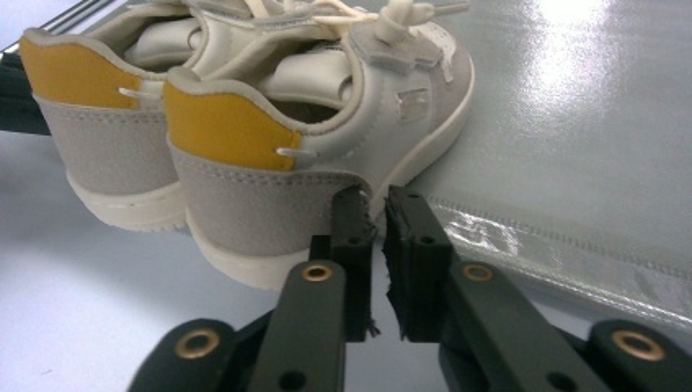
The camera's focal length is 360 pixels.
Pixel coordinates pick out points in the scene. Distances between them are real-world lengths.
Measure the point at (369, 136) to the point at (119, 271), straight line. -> about 132 millimeters
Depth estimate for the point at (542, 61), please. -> about 201 millimeters
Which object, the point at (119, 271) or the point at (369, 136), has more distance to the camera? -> the point at (119, 271)
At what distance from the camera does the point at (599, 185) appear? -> about 152 millimeters
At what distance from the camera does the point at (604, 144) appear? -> about 164 millimeters
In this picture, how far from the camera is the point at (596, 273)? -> about 130 millimeters
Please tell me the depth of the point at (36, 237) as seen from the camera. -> about 170 millimeters
